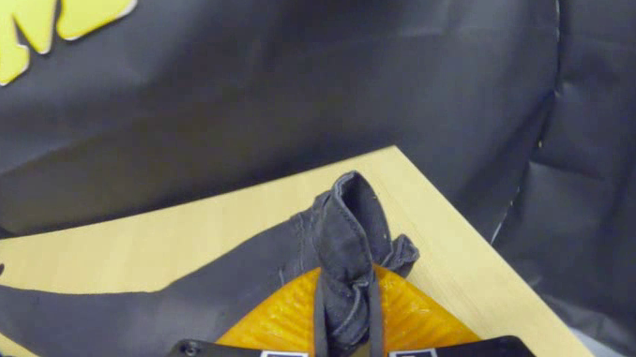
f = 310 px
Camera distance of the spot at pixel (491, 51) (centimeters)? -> 37.6 cm
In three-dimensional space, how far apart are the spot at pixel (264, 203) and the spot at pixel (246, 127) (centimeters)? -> 12.2 cm
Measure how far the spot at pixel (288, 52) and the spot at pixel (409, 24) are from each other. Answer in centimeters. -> 16.5 cm
